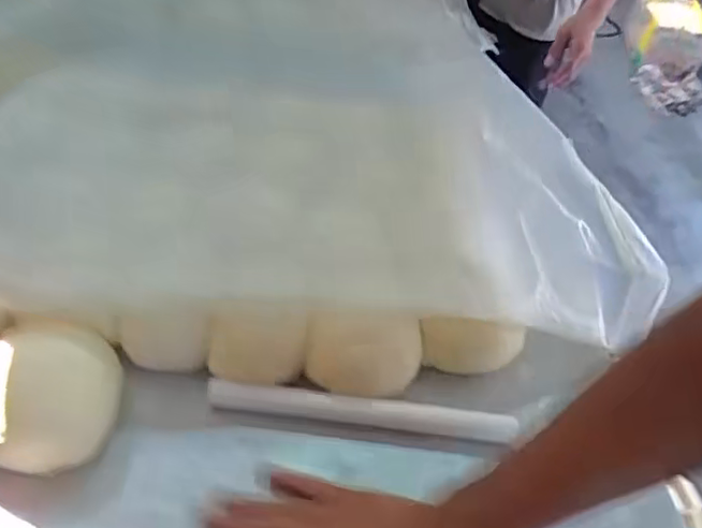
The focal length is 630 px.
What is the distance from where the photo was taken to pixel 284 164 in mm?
614

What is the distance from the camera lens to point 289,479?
474 mm

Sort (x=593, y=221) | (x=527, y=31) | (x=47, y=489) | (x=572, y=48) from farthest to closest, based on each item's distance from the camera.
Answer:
(x=527, y=31), (x=572, y=48), (x=593, y=221), (x=47, y=489)

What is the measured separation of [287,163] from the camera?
614 mm

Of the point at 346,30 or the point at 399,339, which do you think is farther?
the point at 346,30

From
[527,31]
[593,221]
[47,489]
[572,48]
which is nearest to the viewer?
[47,489]

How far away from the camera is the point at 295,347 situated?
0.52 m

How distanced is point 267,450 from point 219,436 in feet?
0.13

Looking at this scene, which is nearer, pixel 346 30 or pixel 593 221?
pixel 593 221

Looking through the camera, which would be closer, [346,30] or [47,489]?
[47,489]

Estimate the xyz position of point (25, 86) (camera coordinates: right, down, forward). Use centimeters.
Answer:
(-36.2, -19.7, 70.1)

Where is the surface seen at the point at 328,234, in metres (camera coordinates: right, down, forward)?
(-0.021, -0.029, 0.611)

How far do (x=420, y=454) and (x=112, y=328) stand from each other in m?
0.28

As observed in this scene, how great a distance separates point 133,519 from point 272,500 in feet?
0.32

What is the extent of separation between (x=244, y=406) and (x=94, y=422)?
4.42 inches

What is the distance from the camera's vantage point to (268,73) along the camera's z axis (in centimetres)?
111.0

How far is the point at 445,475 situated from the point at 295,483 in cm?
11.7

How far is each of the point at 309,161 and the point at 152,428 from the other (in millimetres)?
283

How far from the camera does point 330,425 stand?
509mm

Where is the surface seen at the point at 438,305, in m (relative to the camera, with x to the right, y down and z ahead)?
(0.072, 0.034, 0.517)

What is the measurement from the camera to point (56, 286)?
524mm

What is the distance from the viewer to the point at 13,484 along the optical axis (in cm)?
45.4

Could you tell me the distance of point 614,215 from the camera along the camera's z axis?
61.8 cm
